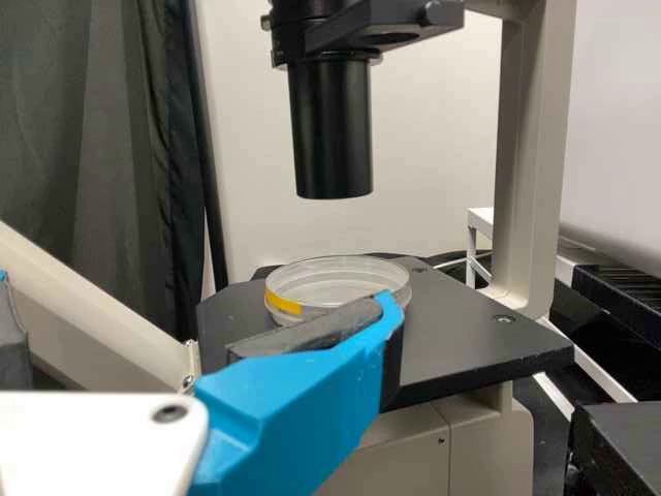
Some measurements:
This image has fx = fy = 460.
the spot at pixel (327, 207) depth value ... 101.6 centimeters
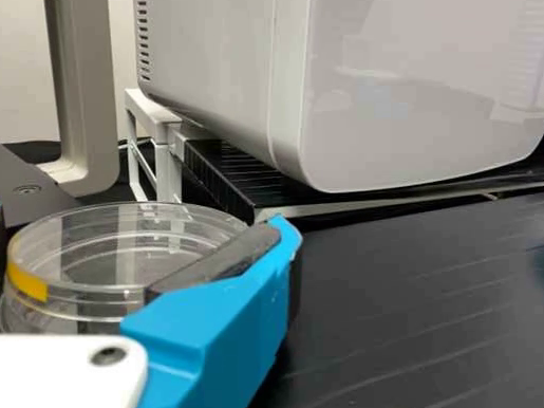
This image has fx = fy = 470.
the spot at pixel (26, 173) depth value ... 26.2 centimeters
